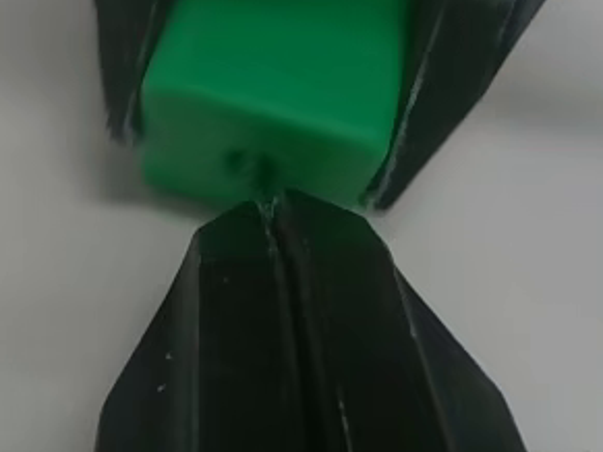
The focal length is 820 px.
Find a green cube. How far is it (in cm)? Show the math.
Location: (274, 69)
Opposite edges: (161, 41), (398, 93)
Span in pixels = √((398 − 161)² + (93 − 41)²) = 243 px
True span ≈ 2.7 cm
Depth = focal length × true span / span in pixels = 820 × 2.7 / 243 = 9.1 cm
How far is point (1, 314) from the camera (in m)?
0.100
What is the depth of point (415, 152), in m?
0.093
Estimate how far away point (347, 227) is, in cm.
8.8
